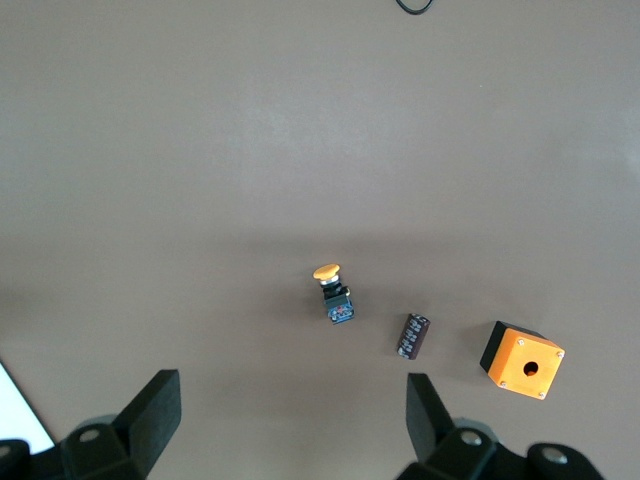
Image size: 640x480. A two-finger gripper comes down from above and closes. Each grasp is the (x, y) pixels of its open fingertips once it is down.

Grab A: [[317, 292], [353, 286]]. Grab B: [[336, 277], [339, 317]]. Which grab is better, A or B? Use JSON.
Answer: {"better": "A", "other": "finger_hits_object"}

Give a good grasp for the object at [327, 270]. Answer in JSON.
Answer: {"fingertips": [[316, 297], [353, 283]]}

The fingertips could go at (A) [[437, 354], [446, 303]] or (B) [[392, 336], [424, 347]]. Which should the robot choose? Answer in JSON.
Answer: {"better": "B", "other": "misses"}

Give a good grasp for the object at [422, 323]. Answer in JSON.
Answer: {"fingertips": [[397, 329], [426, 339]]}

